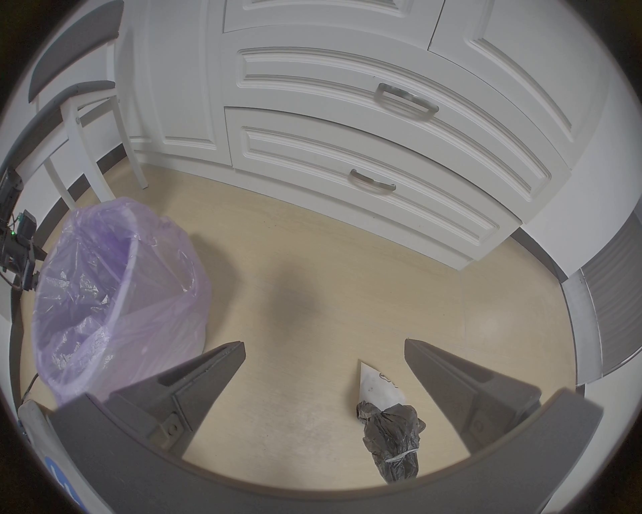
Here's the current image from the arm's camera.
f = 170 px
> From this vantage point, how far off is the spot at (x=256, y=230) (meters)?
~0.448 m.
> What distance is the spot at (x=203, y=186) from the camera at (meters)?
~0.512 m.
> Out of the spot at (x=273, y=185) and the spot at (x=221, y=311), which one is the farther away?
The spot at (x=273, y=185).
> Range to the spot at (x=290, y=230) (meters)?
~0.465 m.
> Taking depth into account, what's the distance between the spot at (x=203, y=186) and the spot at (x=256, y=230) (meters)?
~0.305 m.
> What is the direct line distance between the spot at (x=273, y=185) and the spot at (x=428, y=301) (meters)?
~0.547 m.
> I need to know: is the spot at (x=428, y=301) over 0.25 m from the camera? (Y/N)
Y.
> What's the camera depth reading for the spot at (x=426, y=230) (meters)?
~0.418 m.
